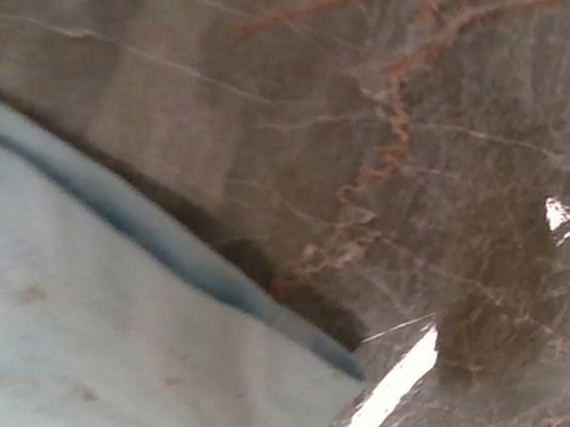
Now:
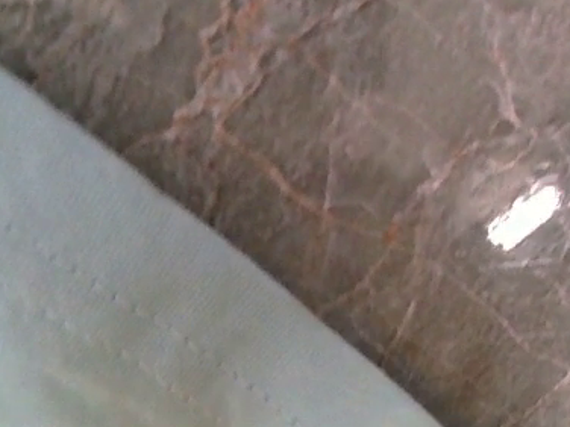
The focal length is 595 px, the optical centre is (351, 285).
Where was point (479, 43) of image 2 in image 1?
out of view
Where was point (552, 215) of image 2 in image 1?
out of view
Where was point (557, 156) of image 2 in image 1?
out of view
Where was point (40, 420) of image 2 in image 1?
out of view
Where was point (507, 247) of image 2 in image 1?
out of view
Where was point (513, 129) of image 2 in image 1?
out of view
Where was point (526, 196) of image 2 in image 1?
out of view
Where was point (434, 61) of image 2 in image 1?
out of view
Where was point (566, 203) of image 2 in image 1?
out of view
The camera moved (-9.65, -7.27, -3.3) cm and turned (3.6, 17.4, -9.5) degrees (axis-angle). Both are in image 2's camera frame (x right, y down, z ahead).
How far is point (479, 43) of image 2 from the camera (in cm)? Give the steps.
In image 1: out of view, so can't triangulate
Estimated depth ≈ 7.1 cm
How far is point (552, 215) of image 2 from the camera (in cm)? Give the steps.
In image 1: out of view, so can't triangulate
Estimated depth ≈ 8.1 cm
